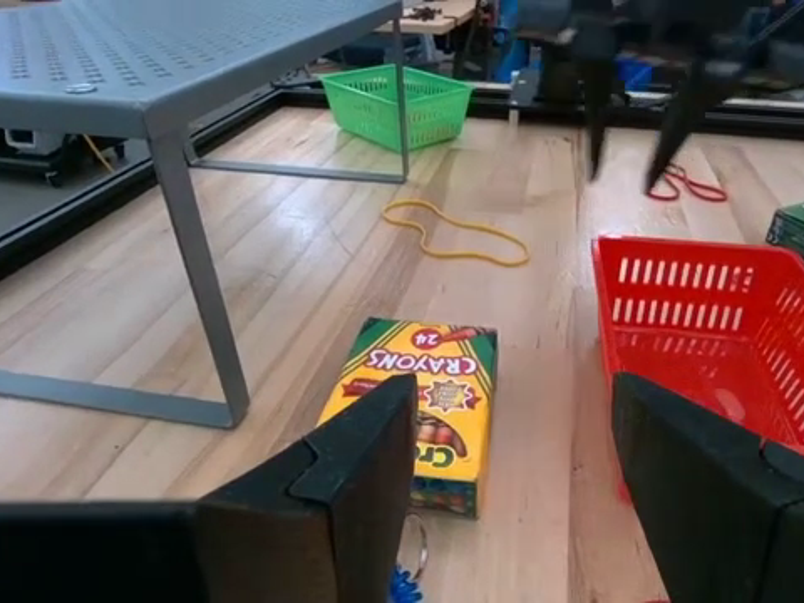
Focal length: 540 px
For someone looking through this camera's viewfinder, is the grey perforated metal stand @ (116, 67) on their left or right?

Left.

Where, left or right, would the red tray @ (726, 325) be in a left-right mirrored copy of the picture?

Left.

